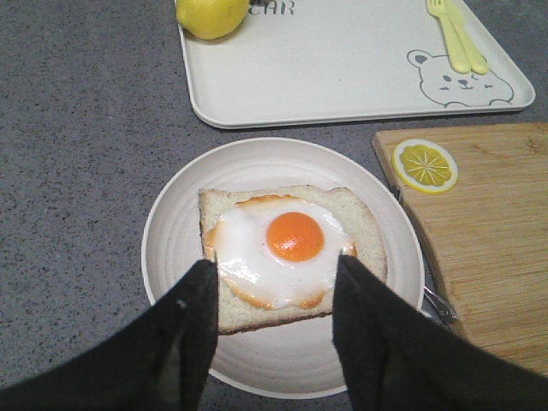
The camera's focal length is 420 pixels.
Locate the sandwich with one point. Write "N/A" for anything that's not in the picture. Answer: (288, 253)
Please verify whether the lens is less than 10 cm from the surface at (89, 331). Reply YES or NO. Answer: NO
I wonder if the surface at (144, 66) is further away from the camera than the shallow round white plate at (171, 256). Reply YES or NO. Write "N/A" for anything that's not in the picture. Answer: YES
